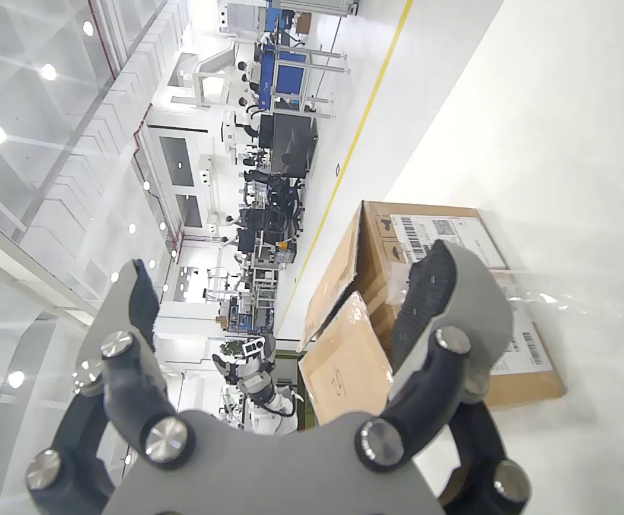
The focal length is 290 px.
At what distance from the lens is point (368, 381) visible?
0.307m

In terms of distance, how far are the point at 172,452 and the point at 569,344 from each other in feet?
1.181

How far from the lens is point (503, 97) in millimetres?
348

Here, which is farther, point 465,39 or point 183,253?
point 183,253

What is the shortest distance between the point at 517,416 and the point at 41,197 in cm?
503.0

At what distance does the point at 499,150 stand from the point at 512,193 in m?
0.062

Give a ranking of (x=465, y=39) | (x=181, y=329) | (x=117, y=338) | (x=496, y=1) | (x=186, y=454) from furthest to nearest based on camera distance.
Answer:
(x=181, y=329) → (x=465, y=39) → (x=496, y=1) → (x=117, y=338) → (x=186, y=454)

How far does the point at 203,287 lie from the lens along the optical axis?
20.770 feet

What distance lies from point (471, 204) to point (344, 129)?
308.5 centimetres

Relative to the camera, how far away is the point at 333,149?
3534 millimetres

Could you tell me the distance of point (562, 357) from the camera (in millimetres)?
284

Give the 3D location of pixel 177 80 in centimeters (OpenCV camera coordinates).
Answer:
(-294.1, -383.3, 564.0)

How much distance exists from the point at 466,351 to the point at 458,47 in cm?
179.7

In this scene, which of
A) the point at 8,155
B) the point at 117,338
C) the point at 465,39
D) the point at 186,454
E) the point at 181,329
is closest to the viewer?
the point at 186,454

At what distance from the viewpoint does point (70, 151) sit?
3647 mm

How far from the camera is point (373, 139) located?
2347 mm

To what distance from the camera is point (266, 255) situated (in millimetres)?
5301

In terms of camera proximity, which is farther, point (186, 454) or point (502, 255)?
point (502, 255)

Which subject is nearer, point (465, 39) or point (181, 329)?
point (465, 39)

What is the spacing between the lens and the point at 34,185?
3.288 metres

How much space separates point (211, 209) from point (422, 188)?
6312mm

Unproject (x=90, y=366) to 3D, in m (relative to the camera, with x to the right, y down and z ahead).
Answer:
(-0.062, 0.031, 0.072)

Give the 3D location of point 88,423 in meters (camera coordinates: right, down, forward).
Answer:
(-0.057, 0.043, 0.065)
